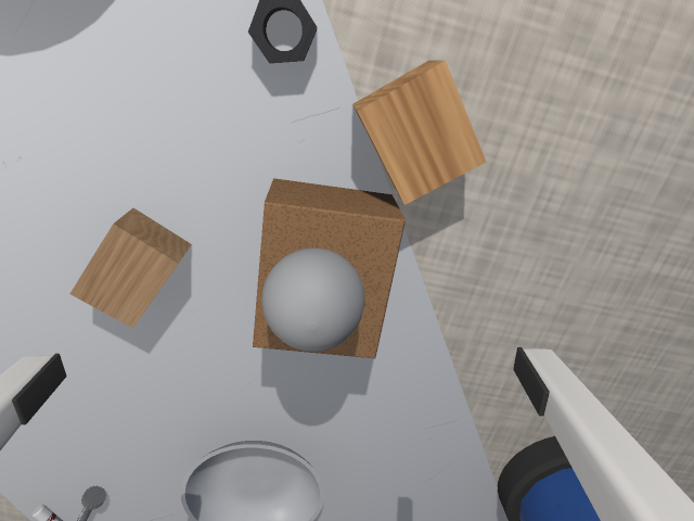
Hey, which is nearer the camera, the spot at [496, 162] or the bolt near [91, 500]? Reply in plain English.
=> Of the spot at [496, 162] and the bolt near [91, 500], the one in front from the camera's view is the spot at [496, 162].
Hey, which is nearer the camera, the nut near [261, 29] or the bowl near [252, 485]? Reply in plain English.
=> Of the nut near [261, 29] and the bowl near [252, 485], the one in front from the camera's view is the nut.
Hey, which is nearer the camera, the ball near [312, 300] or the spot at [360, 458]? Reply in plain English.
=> Of the ball near [312, 300] and the spot at [360, 458], the one in front from the camera's view is the ball near [312, 300].
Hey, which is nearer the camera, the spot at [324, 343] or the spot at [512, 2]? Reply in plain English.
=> Of the spot at [324, 343] and the spot at [512, 2], the one in front from the camera's view is the spot at [324, 343].
